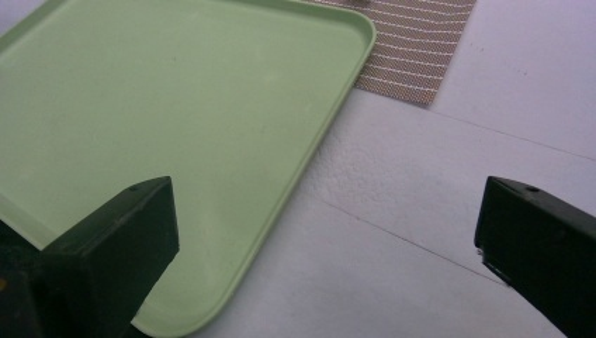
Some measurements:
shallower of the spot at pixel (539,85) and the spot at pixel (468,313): spot at pixel (468,313)
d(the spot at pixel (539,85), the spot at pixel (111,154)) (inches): 12.4
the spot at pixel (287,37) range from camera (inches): 10.5
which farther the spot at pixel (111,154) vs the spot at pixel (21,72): spot at pixel (21,72)
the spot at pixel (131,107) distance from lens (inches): 10.2
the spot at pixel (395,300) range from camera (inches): 6.3
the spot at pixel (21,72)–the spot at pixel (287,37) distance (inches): 10.8
